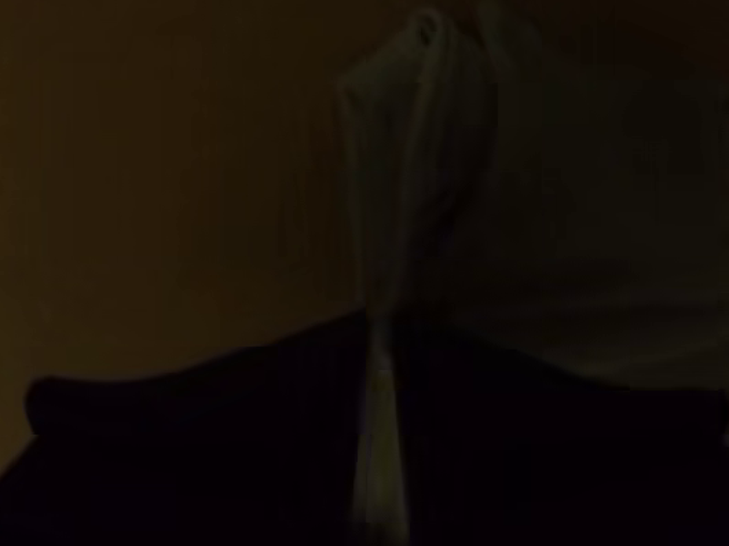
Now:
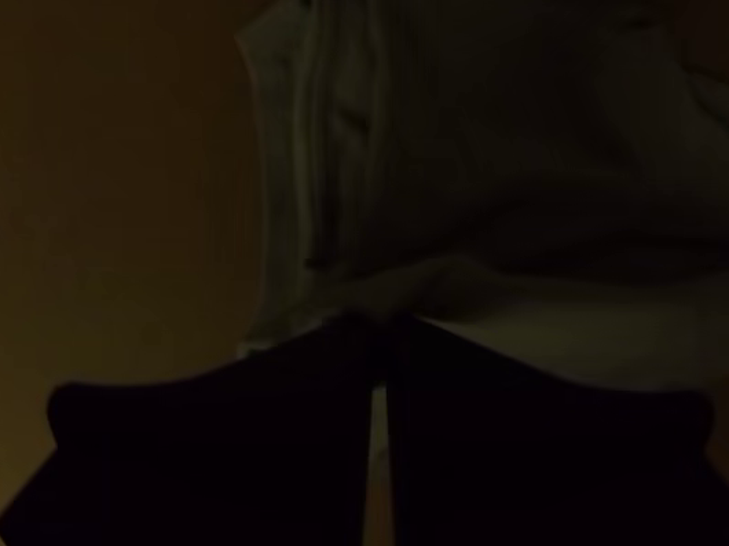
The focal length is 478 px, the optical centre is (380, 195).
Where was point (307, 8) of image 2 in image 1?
[428, 49]
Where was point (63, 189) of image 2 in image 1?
[90, 242]
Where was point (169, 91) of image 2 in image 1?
[242, 145]
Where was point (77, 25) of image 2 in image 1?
[138, 61]
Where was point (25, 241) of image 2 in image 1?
[29, 298]
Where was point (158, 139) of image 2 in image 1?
[222, 199]
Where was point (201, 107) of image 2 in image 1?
[280, 168]
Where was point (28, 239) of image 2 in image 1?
[33, 297]
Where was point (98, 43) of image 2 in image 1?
[160, 82]
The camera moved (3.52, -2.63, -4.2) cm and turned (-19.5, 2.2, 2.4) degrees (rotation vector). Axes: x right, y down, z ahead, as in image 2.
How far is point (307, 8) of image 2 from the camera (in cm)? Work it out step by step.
Same point in image 1: (428, 49)
Lens distortion: too large to triangulate
Depth by eye: about 17.0 cm
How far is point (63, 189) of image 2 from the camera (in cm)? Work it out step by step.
Same point in image 1: (90, 242)
Lens distortion: too large to triangulate
Depth by eye: about 18.9 cm
